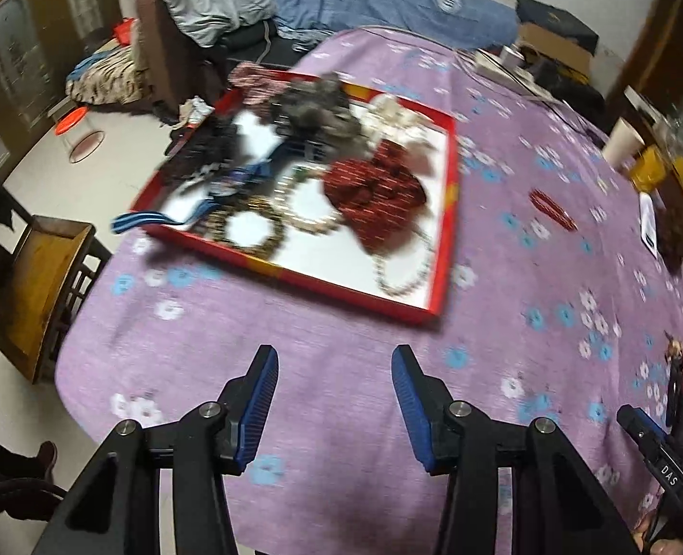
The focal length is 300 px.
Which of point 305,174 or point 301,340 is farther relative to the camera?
point 305,174

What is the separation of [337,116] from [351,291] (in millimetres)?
157

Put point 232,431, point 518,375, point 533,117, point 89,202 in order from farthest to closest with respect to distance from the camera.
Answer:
point 89,202, point 533,117, point 518,375, point 232,431

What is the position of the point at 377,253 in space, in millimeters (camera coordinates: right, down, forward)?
(29, -19, 239)

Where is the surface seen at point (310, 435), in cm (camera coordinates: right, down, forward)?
(-2.1, 10.6, 17.7)

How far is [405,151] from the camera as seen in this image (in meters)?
0.25

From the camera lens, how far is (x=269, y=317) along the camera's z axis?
212 millimetres

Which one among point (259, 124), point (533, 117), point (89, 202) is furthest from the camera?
point (89, 202)

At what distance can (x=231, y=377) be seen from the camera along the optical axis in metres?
0.19

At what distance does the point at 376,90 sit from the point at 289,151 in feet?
0.48

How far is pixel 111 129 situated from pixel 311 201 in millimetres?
2220

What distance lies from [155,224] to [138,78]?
1.85 meters

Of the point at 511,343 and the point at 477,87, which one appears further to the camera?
the point at 477,87

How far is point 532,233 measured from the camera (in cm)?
27.8

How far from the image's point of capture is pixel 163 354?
0.613 ft

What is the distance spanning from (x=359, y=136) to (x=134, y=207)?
212mm

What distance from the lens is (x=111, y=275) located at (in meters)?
0.21

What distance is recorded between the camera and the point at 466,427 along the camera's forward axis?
6.8cm

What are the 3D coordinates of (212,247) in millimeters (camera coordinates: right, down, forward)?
(-97, -22, 205)

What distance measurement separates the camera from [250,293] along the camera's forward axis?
0.22m

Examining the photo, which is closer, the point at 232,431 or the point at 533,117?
the point at 232,431

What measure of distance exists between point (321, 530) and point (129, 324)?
21.0 cm

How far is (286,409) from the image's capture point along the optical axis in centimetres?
18.4
